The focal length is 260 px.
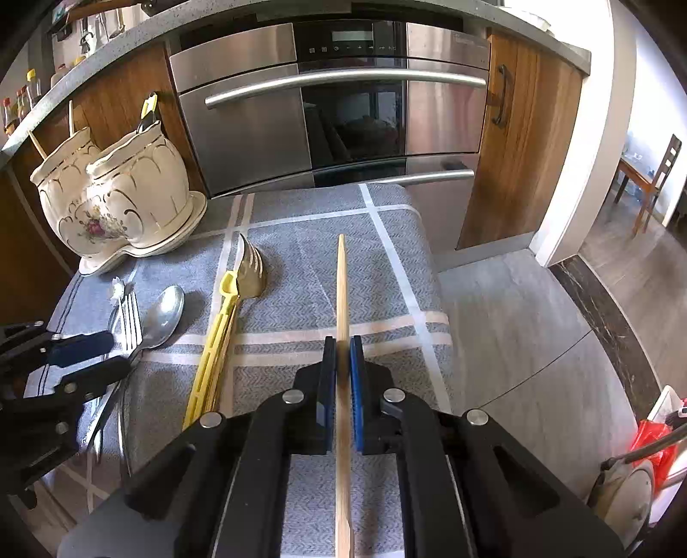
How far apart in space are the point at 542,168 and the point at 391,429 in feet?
2.88

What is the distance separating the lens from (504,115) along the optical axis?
0.43 meters

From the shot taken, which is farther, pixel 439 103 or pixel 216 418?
pixel 439 103

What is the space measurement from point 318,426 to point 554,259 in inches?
44.24

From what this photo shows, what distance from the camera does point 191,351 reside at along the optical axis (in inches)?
5.89

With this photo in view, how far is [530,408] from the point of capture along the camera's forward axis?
513 mm

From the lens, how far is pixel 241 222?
235 mm

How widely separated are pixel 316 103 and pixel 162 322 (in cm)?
39.9

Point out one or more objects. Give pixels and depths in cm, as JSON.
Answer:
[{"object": "steel oven", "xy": [335, 107], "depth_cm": 38.4}, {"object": "wooden chopstick", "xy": [342, 283], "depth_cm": 15.2}, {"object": "grey floor", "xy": [515, 322], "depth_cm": 69.0}, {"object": "grey checked cloth", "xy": [300, 257], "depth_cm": 19.6}]

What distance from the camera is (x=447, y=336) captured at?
148 millimetres

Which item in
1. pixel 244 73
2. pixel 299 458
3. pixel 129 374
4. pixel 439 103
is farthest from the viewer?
pixel 439 103

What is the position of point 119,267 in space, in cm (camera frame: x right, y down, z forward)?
(-24.2, -1.5, 21.4)

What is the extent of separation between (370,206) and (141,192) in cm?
19.9

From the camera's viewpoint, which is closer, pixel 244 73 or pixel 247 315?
pixel 247 315

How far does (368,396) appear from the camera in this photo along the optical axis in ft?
0.26

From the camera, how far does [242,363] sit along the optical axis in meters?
0.14

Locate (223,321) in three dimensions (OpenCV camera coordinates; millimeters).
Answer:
(-74, 26, 156)

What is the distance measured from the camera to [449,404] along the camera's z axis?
11.9cm
